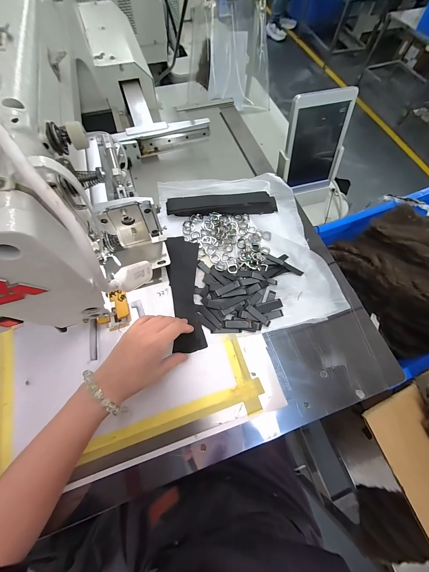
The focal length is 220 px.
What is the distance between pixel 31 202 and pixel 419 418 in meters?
0.595

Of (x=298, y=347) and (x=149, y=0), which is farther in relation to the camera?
(x=149, y=0)

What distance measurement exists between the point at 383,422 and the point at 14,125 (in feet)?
1.905

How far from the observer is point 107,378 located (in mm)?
256

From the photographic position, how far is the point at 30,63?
0.220 meters

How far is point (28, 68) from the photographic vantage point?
0.216m

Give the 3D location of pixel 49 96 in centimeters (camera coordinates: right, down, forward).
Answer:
(-16.9, -19.3, 22.7)

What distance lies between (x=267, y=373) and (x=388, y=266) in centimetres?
34.7

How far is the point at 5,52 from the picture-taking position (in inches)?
8.11

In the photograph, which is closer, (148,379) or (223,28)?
(148,379)

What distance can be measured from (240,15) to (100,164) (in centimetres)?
66.1

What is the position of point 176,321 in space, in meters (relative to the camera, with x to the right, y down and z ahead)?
(-0.053, 0.049, 0.311)

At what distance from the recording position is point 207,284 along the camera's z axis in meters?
0.390

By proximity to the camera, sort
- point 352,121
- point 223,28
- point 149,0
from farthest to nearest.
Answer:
point 352,121 → point 149,0 → point 223,28

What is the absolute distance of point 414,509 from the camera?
1.064 ft

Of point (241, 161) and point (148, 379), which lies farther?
point (241, 161)

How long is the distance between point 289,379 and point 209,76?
34.81 inches

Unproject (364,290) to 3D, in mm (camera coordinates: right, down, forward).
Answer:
(330, 9, 487)

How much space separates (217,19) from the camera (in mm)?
617

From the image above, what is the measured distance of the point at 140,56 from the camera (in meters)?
0.568

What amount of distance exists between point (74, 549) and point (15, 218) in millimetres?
1261

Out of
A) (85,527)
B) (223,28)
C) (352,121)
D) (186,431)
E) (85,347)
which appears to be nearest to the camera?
(186,431)

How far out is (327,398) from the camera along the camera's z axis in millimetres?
332
